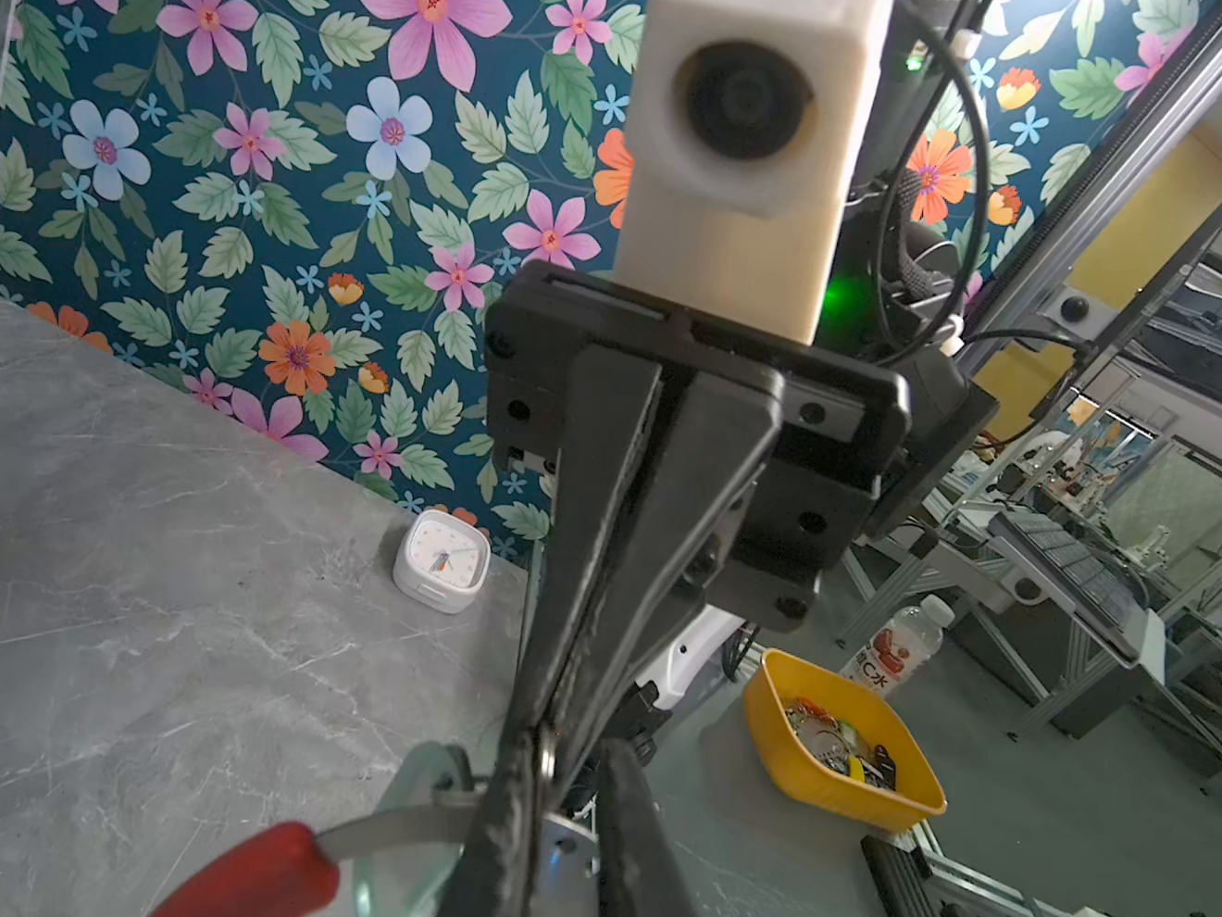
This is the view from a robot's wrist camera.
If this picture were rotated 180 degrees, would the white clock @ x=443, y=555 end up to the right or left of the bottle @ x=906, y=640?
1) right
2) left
1
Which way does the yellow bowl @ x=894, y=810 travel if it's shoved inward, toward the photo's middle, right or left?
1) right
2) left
2
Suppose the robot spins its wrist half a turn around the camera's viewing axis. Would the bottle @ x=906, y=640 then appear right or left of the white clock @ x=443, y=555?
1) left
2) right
1
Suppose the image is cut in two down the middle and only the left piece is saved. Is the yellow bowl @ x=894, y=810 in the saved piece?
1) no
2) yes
1
